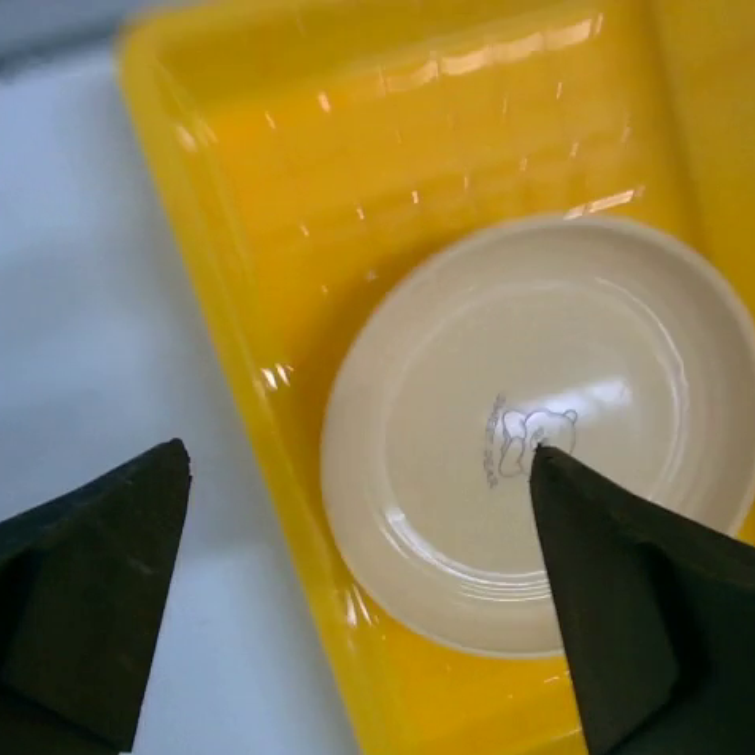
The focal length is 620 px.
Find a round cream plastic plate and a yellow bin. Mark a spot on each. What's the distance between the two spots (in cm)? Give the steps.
Round cream plastic plate: at (587, 337), depth ≈ 27.5 cm
Yellow bin: at (327, 141), depth ≈ 26.3 cm
Gap in the image plane ≈ 14.0 cm
Depth gap = 27.5 − 26.3 = 1.2 cm
Distance = √(gap in the image plane² + depth gap²) = √(14.0² + 1.2²) = 14.1 cm
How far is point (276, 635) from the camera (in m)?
0.291
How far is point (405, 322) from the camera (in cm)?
26.2
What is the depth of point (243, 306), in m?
0.244
